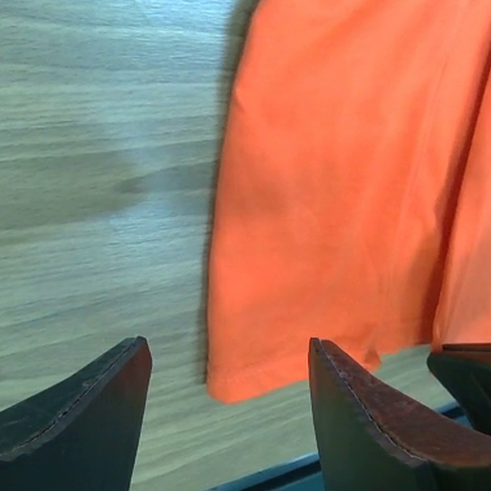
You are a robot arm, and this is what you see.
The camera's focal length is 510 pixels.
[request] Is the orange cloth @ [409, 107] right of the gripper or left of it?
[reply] To reach the orange cloth @ [409, 107], the hand has to go right.
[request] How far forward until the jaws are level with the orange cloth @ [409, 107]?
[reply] The along-axis distance from the fingertips to the orange cloth @ [409, 107] works out to 135 mm.
